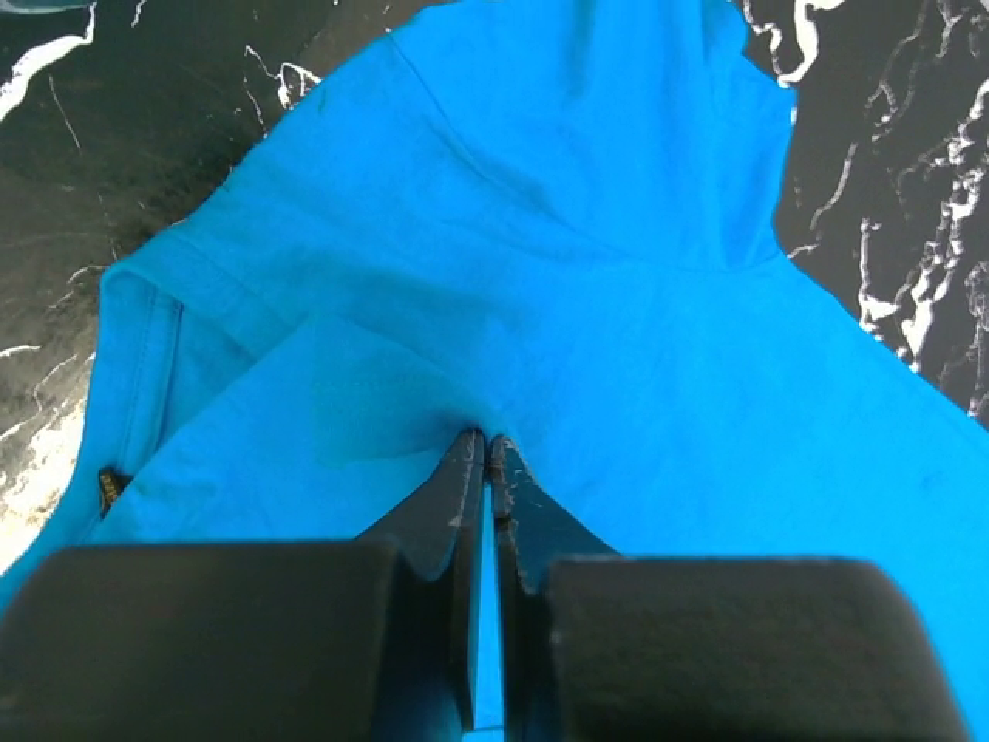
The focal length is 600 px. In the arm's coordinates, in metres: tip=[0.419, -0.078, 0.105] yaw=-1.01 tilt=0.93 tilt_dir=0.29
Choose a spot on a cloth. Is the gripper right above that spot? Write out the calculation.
Cloth: at (502, 231)
Where the gripper would land: (416, 429)
Gap right in the image ≈ 0.033 m
Gap up in the image ≈ 0.079 m
Image right, in the arm's axes = (cos(yaw), sin(yaw)) = (cos(-1.01), sin(-1.01)) = (0.532, -0.847)
Image up, in the arm's axes = (-sin(yaw), cos(yaw)) = (0.847, 0.532)
Move = gap right * image right + gap up * image up = 0.033 * (0.532, -0.847) + 0.079 * (0.847, 0.532) = (0.084, 0.014) m
Target = tip + move = (0.419, -0.078) + (0.084, 0.014) = (0.503, -0.064) m
Length of the move = sqrt(0.084^2 + 0.014^2) = 0.085 m
Lined up (within 0.02 m)? 0.085 >= 0.02, so no
